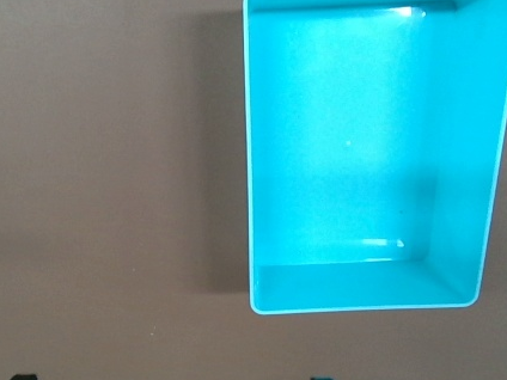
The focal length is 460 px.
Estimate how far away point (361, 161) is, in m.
0.55
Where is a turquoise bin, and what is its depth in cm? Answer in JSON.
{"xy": [379, 78], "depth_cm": 51.5}
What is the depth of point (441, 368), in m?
0.64
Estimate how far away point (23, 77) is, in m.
0.52
